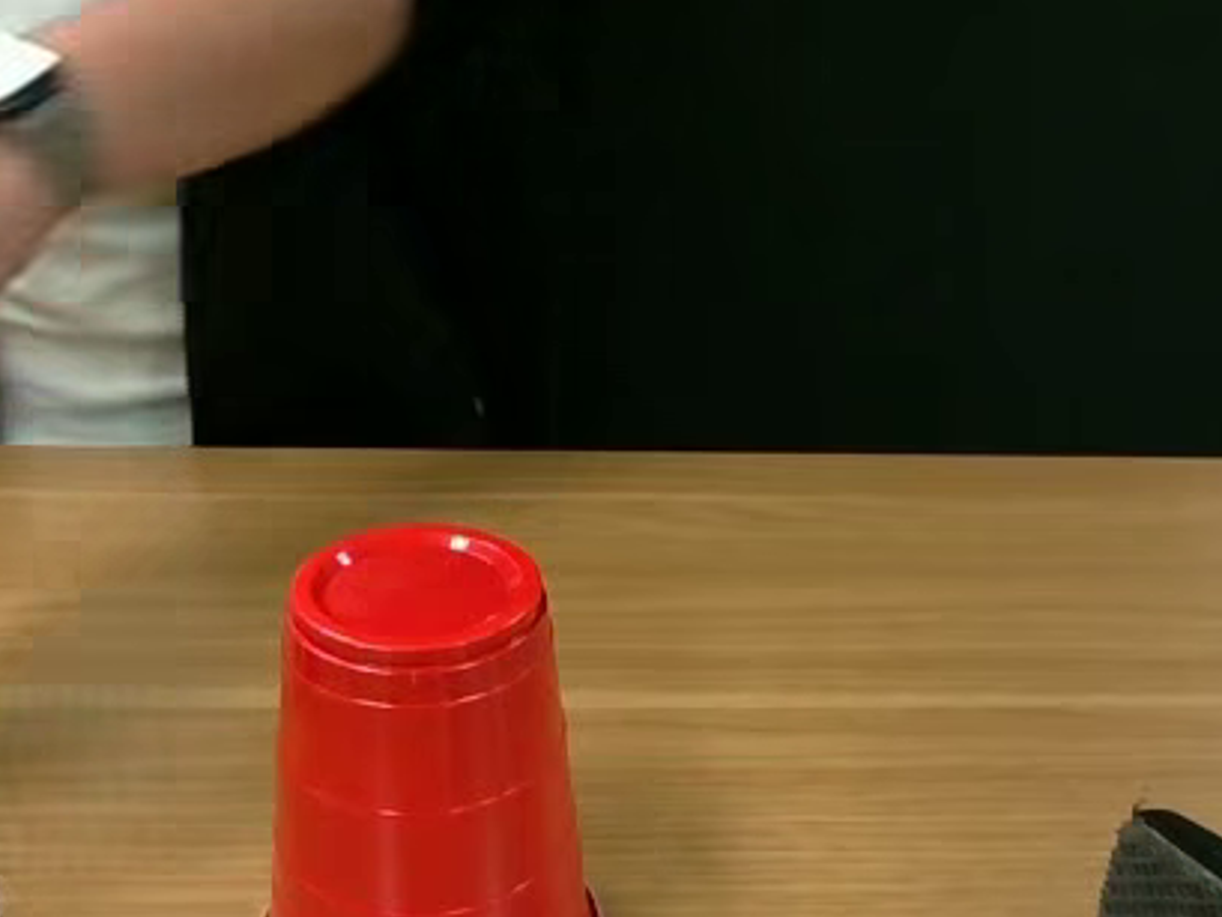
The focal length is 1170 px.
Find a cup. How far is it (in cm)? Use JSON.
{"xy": [425, 804], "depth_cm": 26.8}
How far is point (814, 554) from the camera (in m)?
0.539
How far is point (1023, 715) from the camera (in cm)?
42.6
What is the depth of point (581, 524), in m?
0.566
